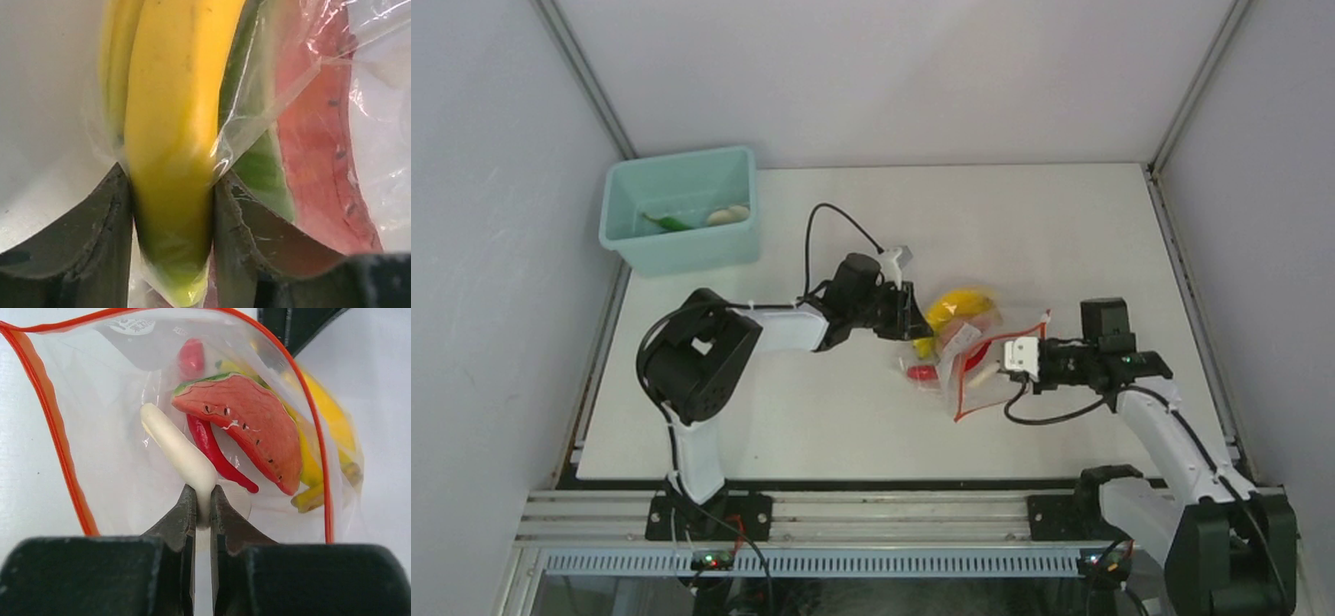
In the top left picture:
The yellow banana near x=187, y=71 is how far from the camera, in mm? Digits only.
113
The surface at x=84, y=306 is how far from the camera, in mm? Digits only.
62
The surface at x=50, y=22 is how far from the camera, in mm? Digits only.
149
The surface at x=136, y=38 is how far from the camera, in mm? Digits only.
118
